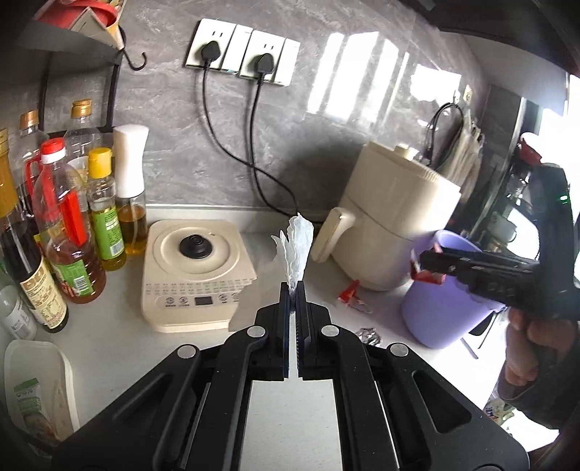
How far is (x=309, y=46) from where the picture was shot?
0.29 metres

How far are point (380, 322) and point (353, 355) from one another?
0.34 meters

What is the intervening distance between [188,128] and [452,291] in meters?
0.49

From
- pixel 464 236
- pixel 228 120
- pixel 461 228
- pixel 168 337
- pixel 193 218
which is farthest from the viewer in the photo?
pixel 461 228

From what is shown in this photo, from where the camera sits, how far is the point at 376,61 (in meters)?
0.35

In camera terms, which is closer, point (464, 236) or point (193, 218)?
point (193, 218)

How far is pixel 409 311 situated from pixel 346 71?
473mm

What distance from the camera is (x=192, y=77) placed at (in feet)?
0.86

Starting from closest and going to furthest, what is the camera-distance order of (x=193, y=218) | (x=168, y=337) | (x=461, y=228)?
(x=168, y=337) < (x=193, y=218) < (x=461, y=228)

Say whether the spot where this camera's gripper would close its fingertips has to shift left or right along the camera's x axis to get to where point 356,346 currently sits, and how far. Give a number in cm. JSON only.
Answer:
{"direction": "right", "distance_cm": 2.4}

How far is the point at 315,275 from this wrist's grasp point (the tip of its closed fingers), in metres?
0.29

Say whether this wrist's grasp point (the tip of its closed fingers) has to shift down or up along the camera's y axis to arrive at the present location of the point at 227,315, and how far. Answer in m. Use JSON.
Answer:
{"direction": "down", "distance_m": 0.068}

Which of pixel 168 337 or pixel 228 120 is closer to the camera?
pixel 168 337

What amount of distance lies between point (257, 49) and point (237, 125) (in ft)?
0.46

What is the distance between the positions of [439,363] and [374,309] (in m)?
0.17

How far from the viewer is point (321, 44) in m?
0.29

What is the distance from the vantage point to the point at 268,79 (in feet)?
1.00

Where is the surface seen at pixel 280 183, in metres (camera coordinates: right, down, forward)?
(-0.018, -0.102, 0.451)

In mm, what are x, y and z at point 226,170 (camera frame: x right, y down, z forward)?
(-116, -114, 386)

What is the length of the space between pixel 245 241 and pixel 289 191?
13.9cm

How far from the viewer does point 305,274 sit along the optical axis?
0.41 meters

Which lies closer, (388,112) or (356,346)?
(356,346)

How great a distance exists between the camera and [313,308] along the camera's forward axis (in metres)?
0.10

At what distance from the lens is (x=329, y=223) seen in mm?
384

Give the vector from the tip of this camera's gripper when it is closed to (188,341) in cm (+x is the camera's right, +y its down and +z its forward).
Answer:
(-12.5, 10.1, 10.3)

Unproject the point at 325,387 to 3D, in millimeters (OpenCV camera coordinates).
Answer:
(46, 196, 230)

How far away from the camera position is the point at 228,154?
365 millimetres
